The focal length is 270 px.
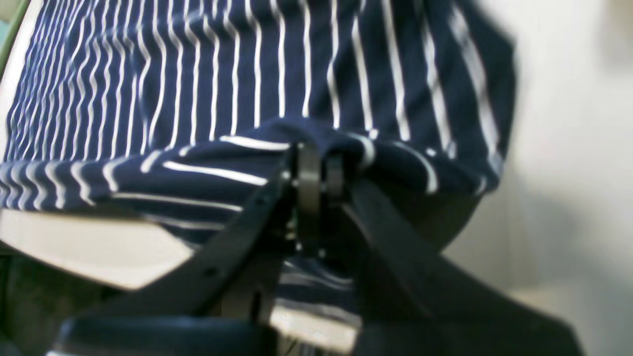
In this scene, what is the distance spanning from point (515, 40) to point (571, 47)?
0.106ft

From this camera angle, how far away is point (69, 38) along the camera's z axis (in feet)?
1.233

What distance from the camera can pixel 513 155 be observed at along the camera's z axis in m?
0.178

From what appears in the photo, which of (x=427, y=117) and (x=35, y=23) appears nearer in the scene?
(x=427, y=117)

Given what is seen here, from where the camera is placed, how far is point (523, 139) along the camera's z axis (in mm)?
177

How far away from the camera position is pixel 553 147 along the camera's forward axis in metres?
0.171

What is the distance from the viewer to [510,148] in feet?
0.587

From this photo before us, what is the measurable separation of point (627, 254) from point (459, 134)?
11.8 centimetres

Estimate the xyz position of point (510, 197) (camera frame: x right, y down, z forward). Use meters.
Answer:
(0.127, 0.013, 0.178)

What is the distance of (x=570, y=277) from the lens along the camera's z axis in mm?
164

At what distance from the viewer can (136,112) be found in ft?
0.995

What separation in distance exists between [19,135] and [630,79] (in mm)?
681

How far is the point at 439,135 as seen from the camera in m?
0.175

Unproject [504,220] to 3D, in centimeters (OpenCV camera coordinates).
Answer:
(12.4, 2.8, 17.8)

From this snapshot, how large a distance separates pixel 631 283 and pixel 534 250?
0.050 m

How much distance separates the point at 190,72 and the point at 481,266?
0.315m

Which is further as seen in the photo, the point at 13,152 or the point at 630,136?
the point at 13,152

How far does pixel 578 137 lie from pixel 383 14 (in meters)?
0.157

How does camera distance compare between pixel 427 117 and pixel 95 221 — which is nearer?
pixel 427 117

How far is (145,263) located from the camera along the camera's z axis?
0.282m

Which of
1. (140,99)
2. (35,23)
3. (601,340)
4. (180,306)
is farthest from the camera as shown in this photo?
(35,23)

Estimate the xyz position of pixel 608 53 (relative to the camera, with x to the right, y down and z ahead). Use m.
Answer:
(0.179, -0.077, 0.163)

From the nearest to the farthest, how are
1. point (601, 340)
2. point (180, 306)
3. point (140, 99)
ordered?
1. point (180, 306)
2. point (601, 340)
3. point (140, 99)
